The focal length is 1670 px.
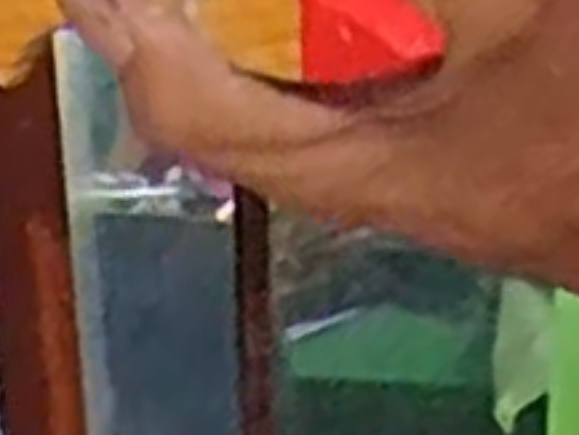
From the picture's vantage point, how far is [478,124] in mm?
301

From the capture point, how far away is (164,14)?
304mm

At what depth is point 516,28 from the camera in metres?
0.288

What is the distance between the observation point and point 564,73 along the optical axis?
303 millimetres

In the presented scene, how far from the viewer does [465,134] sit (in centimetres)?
30.2

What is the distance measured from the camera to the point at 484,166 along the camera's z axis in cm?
30.9

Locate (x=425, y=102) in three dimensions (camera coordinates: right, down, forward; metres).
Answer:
(0.023, -0.020, 0.296)

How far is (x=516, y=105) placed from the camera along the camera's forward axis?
30.0cm

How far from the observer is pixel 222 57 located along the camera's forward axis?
0.987 ft

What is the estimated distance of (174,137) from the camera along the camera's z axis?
0.303 metres

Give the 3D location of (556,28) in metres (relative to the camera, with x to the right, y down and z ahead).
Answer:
(0.046, -0.033, 0.299)
